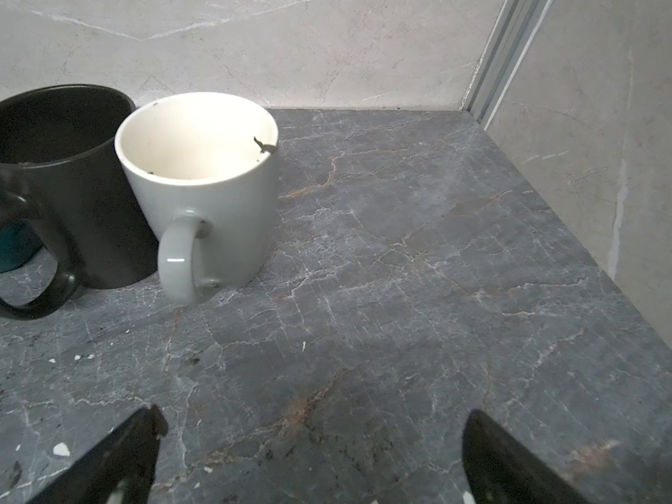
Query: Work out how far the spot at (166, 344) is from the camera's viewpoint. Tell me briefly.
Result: About 190 mm.
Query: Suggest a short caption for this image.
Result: Two mugs on a dark marbled countertop
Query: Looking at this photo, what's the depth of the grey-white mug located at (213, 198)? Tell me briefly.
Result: Maybe 141 mm.
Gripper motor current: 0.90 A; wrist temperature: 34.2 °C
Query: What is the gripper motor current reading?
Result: The gripper motor current is 0.90 A.
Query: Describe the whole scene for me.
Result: A black mug and a pale grey mug with a white inside stand close together on a dark grey, marble-patterned surface. Lighter grey panels with pale veins rise behind and to the right, meeting at a grey strip in the corner. Two dark gripper fingers show at the bottom, and small white specks are scattered on the surface.
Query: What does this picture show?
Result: It shows a pale mug and a black mug side by side on a veined grey surface, seen from just above a gripper's dark fingers.
